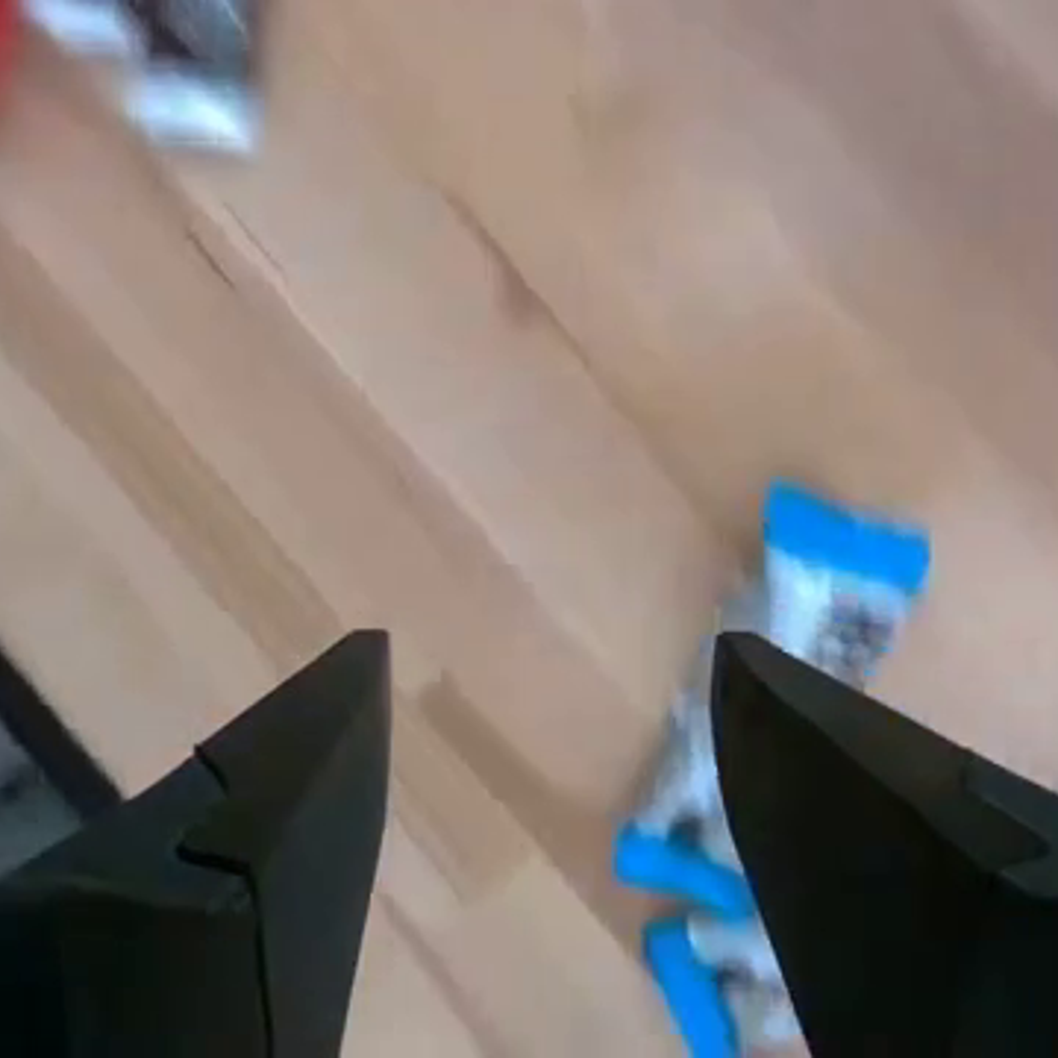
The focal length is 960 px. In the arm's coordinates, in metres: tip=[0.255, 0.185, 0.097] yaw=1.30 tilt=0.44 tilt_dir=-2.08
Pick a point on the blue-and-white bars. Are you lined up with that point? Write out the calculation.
Blue-and-white bars: pixel (812, 630)
Spot straight below the gripper: (738, 501)
Offset right in the image ≈ 0.018 m
Offset up in the image ≈ -0.021 m
Image right, in the arm's axes = (cos(yaw), sin(yaw)) = (cos(1.30), sin(1.30)) = (0.267, 0.964)
Image up, in the arm's axes = (-sin(yaw), cos(yaw)) = (-0.964, 0.267)
Move = offset right · image right + offset up · image up = 0.018 · (0.267, 0.964) + (-0.021) · (-0.964, 0.267) = (0.025, 0.012) m
Goal = tip + move = (0.255, 0.185) + (0.025, 0.012) = (0.280, 0.197) m
Length of the move = √(0.025² + 0.012²) = 0.028 m
Lined up (within 0.02 m)? 0.028 ≥ 0.02, so no
